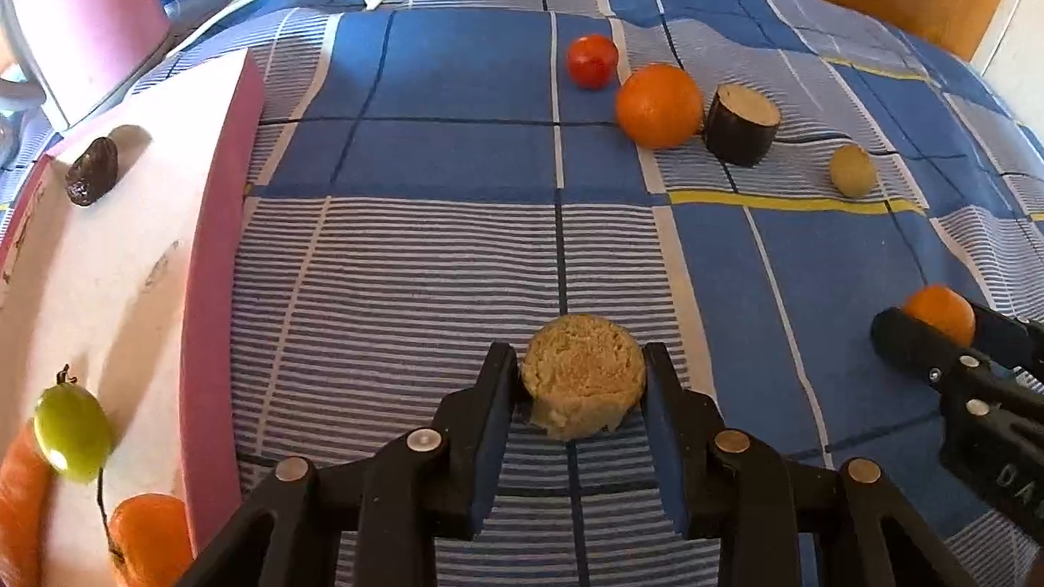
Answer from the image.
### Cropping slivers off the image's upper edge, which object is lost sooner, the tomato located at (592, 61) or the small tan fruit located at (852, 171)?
the tomato

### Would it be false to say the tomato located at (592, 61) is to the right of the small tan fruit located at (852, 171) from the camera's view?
yes

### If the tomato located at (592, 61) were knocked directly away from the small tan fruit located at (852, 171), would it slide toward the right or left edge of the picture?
left

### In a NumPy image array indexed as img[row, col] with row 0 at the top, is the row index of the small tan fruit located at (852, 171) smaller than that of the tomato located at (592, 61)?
no

